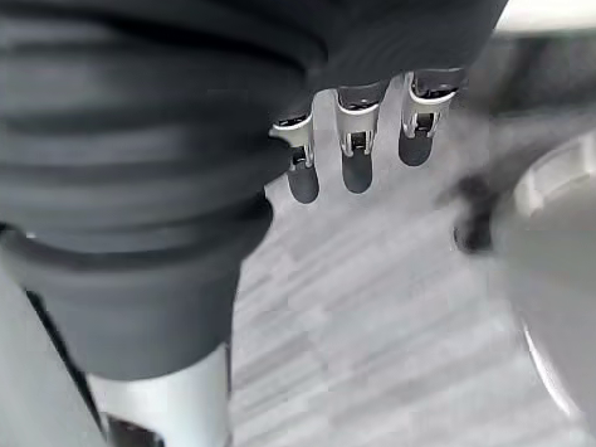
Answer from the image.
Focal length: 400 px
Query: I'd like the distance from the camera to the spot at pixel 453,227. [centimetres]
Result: around 58.4 centimetres
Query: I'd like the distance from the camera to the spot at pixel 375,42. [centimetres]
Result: around 7.7 centimetres
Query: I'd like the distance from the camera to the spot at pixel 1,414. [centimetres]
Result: around 53.6 centimetres
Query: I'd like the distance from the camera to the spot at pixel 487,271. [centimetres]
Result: around 57.5 centimetres
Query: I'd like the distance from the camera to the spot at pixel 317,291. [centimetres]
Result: around 68.2 centimetres
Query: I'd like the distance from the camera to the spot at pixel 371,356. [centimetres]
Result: around 66.5 centimetres
